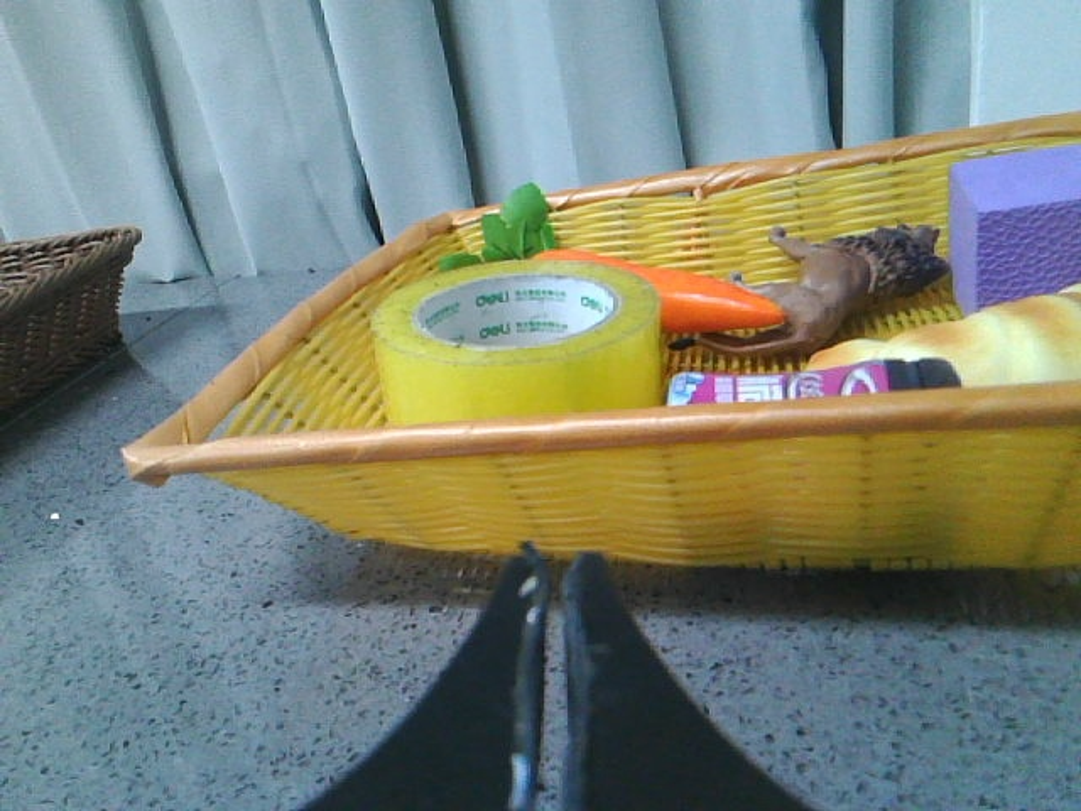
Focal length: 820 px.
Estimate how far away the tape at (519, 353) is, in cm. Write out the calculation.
True span ≈ 10.4 cm
Opposite edges: (375, 349), (660, 328)
Span in the image = √((660 - 375)² + (349 - 328)²) = 286 px
Distance from the camera = focal length × true span / span in the image = 820 × 10.4 / 286 = 29.8 cm
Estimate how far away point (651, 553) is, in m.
0.243
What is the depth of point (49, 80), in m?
0.652
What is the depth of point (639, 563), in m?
0.260
